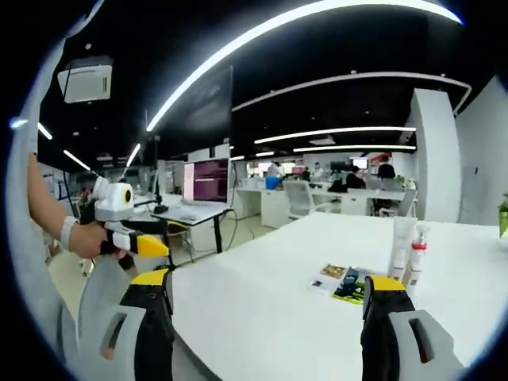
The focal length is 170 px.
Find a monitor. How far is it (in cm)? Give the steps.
Position in the image: (205, 178)
Edges: (205, 200), (206, 160)
Size in pixels = √((206 − 205)² + (200 − 160)²) = 40 px
Real size ≈ 20.4 cm
Distance from the camera = focal length × real size ÷ size in pixels = 170 × 20.4 ÷ 40 = 86.7 cm
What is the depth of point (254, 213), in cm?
416.4
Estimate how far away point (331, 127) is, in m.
4.54
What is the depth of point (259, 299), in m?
0.34
